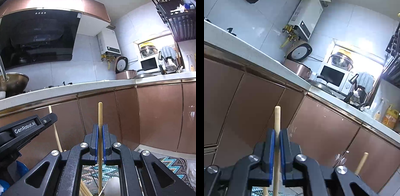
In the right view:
0.23 ft — is the upright chopstick @ (277,124) closer than that to the camera? Write 1 for yes and 0 for no.
0
Tell me how far into the scene the point at (285,54) sits, measured from the camera. (Unit: feet) Tell me briefly.
About 4.7 ft from the camera.
camera to the point at (291,48) distance pls
(Unit: feet) Tell me briefly.
I'd say 4.4 ft.
Tell me the distance from the viewpoint to the point at (318,7). (Unit: feet) Tell me briefly.
4.4 ft.
